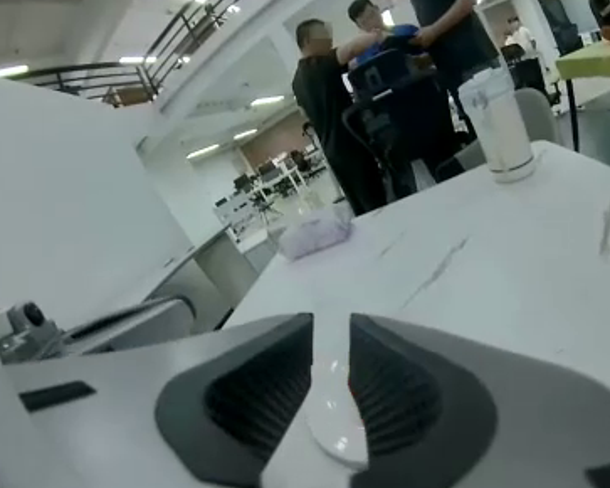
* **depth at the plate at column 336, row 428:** 21.4 centimeters
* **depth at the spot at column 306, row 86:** 132.1 centimeters
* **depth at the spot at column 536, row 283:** 19.8 centimeters
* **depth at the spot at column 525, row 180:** 32.6 centimeters
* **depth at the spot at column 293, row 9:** 213.3 centimeters
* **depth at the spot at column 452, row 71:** 98.5 centimeters
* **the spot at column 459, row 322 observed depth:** 23.0 centimeters
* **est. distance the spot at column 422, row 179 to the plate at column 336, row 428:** 117.7 centimeters
